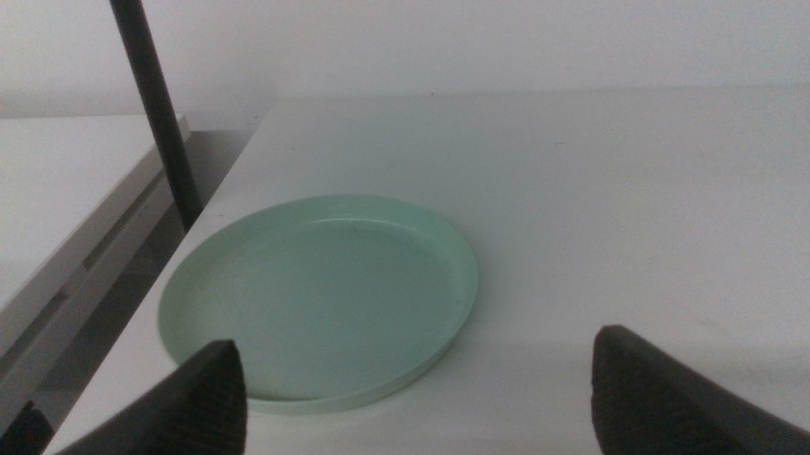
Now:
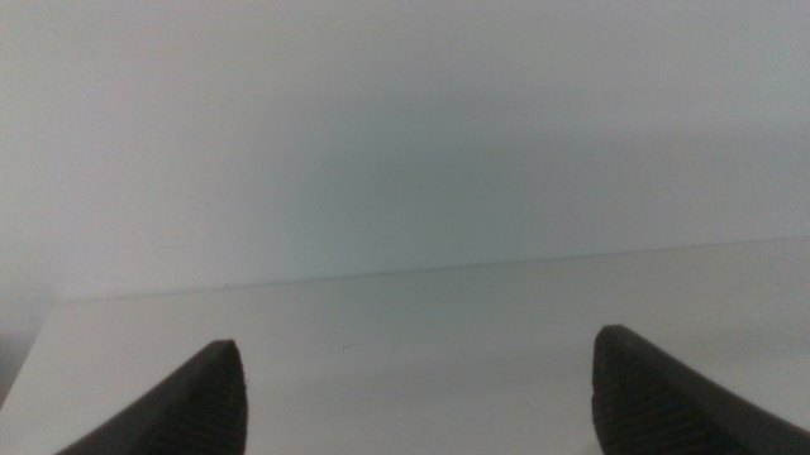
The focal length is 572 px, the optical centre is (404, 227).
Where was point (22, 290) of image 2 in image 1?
[245, 88]
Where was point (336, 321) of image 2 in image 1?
[546, 128]
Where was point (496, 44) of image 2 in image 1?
out of view
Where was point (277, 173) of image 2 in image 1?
out of view
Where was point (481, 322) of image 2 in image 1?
[727, 136]
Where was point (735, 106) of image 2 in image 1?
out of view
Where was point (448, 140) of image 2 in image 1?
out of view
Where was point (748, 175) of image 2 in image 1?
out of view
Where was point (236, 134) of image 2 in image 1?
out of view
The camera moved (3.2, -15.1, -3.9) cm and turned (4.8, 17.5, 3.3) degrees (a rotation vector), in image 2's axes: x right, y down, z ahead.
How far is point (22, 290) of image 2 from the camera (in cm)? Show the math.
In image 1: (245, 88)
Lens distortion: small
Without the rotation = (245, 88) rotated by (-4.8, -17.5, -3.3) degrees = (29, 137)
Disparity in y = 137 - 290 = -153 px
Pixels from centre = 137 - 227 = -90 px
Depth = (focal length × move down - pixels from centre × move ahead) / disparity = (572 × (-15.1) - (-90) × (-3.9)) / (-153) = (-8637.2 - 351) / (-153) = -8988.2 / (-153) = 58.7 cm
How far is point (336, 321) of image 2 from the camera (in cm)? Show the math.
In image 1: (546, 128)
Lens distortion: small
Without the rotation = (546, 128) rotated by (-4.8, -17.5, -3.3) degrees = (364, 176)
Disparity in y = 176 - 321 = -145 px
Pixels from centre = 176 - 227 = -51 px
Depth = (focal length × move down - pixels from centre × move ahead) / disparity = (572 × (-15.1) - (-51) × (-3.9)) / (-145) = (-8637.2 - 198.9) / (-145) = -8836.1 / (-145) = 60.9 cm
